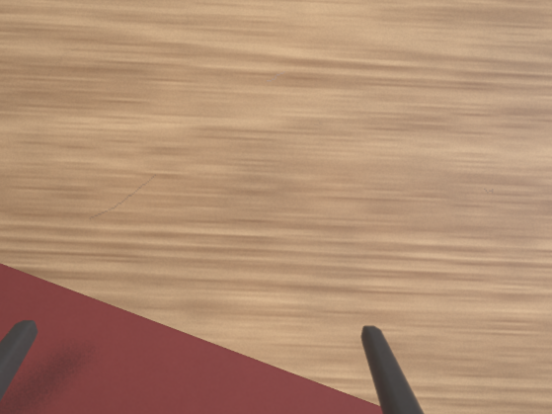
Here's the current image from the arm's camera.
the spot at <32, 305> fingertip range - 0.109 m
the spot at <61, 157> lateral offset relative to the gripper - Left: 0.067 m
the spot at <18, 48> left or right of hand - Left
